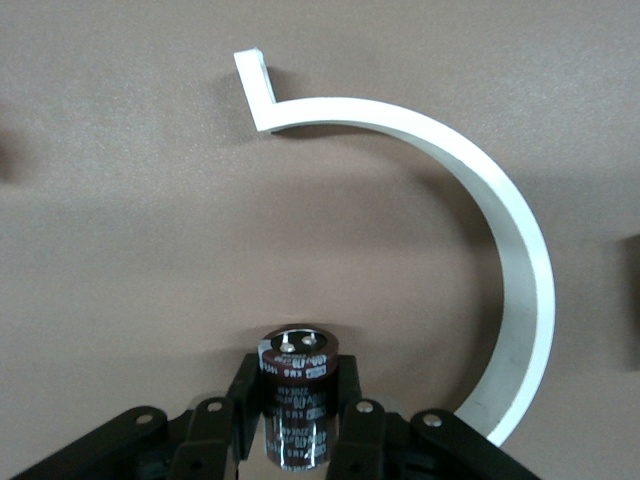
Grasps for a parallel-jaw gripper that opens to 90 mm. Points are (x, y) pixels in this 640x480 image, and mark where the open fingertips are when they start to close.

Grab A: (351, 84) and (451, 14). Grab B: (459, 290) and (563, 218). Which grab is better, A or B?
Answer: B

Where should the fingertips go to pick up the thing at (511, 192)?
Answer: [[441, 210], [512, 160]]

